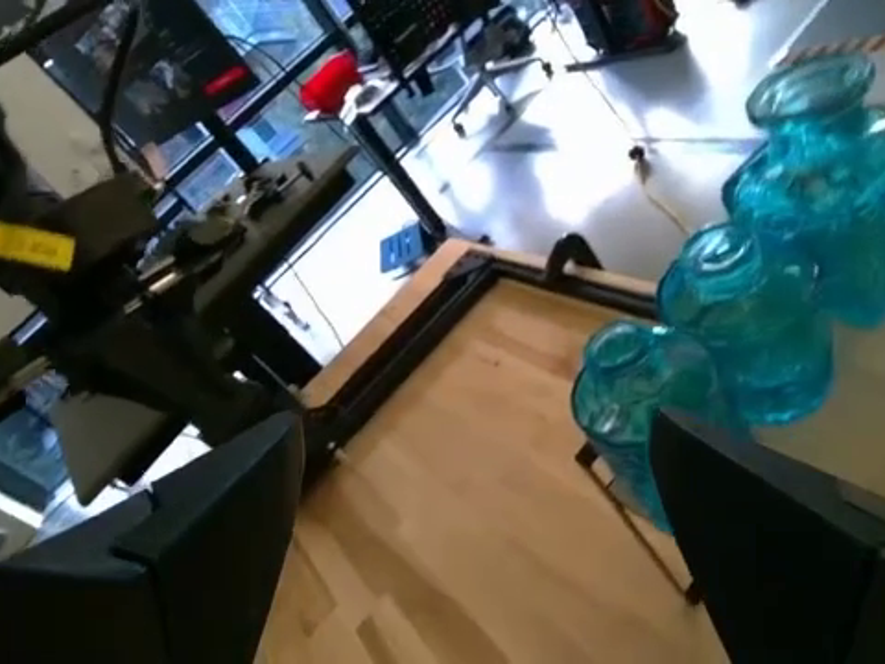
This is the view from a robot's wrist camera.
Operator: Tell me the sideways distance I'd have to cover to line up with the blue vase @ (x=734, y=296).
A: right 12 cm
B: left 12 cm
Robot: A
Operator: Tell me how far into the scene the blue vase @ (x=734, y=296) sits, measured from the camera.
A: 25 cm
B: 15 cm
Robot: A
